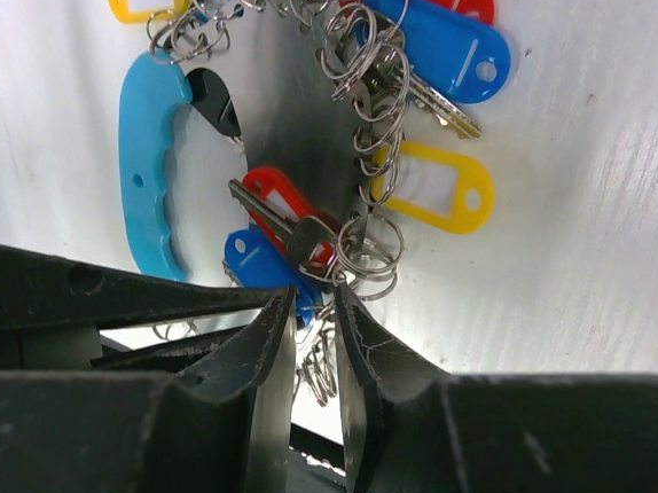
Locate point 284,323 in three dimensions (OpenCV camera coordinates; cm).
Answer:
(-1.1, 1.9, 10.8)

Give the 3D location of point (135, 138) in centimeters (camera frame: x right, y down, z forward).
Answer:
(-8.4, -4.7, 19.2)

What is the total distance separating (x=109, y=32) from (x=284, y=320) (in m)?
0.161

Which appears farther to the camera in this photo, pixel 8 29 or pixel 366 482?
pixel 8 29

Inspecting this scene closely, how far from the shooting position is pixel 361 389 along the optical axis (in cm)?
6.7

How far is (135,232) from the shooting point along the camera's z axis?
0.713ft

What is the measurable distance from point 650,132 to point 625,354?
6.7 centimetres

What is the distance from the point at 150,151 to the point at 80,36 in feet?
0.218

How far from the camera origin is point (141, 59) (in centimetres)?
17.3

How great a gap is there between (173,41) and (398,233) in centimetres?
11.2

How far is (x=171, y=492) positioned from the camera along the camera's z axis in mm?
36

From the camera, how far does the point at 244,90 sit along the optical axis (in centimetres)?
16.1

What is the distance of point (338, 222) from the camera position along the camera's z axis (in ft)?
0.523

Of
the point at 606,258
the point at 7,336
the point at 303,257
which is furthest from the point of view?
the point at 303,257

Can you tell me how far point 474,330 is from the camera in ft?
0.519

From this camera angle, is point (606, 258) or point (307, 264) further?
point (307, 264)

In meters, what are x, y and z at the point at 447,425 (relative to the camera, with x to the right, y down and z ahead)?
(0.009, 0.013, 0.033)

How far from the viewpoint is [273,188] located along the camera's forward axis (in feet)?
0.543

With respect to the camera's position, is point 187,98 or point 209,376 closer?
point 209,376

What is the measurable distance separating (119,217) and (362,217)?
141mm

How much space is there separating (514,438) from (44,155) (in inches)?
10.98

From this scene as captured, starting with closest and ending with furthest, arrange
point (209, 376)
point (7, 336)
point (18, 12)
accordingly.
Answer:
point (209, 376), point (7, 336), point (18, 12)

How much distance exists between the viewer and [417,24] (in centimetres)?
12.6
